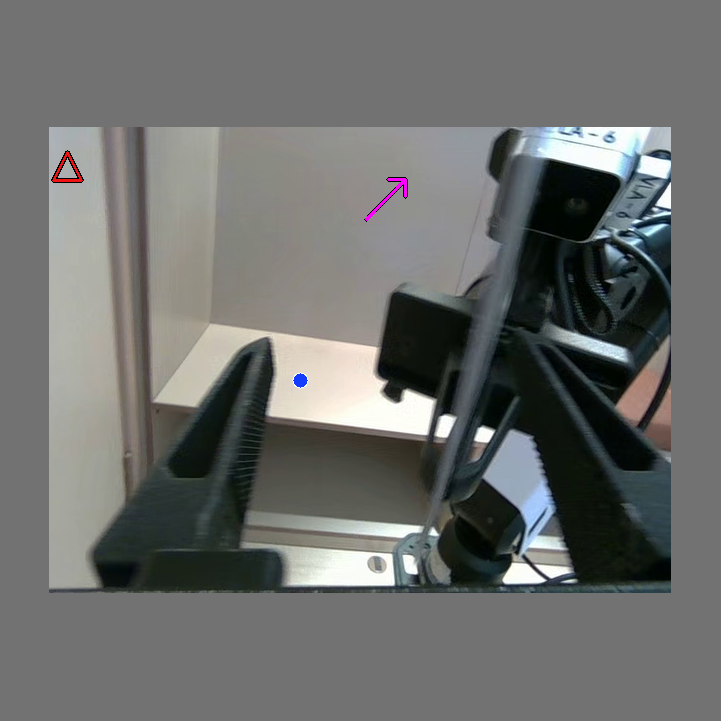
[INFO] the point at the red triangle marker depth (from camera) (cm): 53.3
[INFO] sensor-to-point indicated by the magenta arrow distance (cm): 117.3
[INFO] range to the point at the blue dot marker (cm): 110.0
